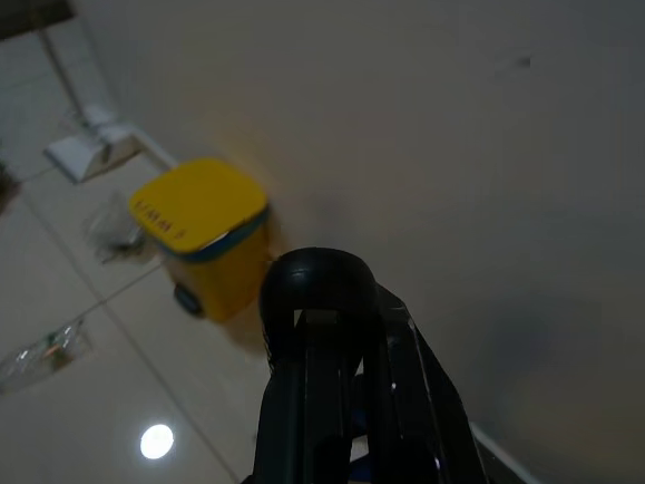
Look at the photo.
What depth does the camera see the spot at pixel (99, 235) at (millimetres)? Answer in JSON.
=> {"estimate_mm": 1030}
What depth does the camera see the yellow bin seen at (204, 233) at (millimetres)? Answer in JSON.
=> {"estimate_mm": 803}
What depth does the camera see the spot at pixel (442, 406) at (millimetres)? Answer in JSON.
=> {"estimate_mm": 70}
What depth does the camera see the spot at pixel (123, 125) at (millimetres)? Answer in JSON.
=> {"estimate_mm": 1243}
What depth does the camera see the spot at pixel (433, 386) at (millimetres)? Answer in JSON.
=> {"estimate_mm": 74}
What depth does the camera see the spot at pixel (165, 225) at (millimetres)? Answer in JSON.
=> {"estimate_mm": 813}
